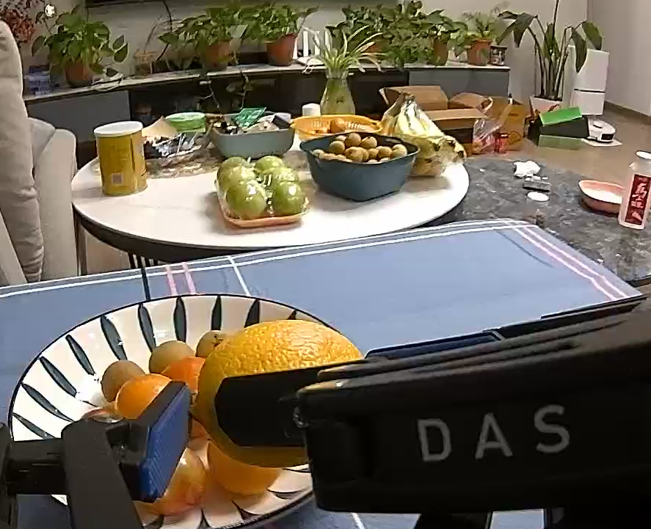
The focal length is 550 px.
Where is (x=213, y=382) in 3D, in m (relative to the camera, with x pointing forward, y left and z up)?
(0.149, 0.031, -0.033)

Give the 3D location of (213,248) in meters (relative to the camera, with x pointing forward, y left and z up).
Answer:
(0.753, 0.154, 0.023)

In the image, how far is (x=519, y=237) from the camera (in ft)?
1.702

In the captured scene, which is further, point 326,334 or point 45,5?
point 45,5

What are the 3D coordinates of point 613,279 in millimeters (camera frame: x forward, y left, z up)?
(446, -259, -13)

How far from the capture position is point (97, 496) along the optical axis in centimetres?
7.3

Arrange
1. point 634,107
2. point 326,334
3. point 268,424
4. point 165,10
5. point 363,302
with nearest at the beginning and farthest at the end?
1. point 268,424
2. point 326,334
3. point 363,302
4. point 165,10
5. point 634,107

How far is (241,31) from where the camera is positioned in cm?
236.8

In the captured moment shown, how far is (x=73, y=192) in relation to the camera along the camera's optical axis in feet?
3.123

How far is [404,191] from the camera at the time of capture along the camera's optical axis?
957mm

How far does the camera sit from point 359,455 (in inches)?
3.09

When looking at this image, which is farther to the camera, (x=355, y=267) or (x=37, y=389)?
(x=355, y=267)

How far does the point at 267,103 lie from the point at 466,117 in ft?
3.185

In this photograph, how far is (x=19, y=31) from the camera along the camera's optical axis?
2005mm

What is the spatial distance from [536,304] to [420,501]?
366mm

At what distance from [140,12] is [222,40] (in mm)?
422

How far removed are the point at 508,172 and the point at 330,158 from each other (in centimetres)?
67.8

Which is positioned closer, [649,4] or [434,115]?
[434,115]

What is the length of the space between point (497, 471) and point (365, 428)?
0.068 feet

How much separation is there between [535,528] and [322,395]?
204 millimetres

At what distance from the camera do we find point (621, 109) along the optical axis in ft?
12.971

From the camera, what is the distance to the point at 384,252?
18.98 inches

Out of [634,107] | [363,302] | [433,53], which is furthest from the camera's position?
[634,107]
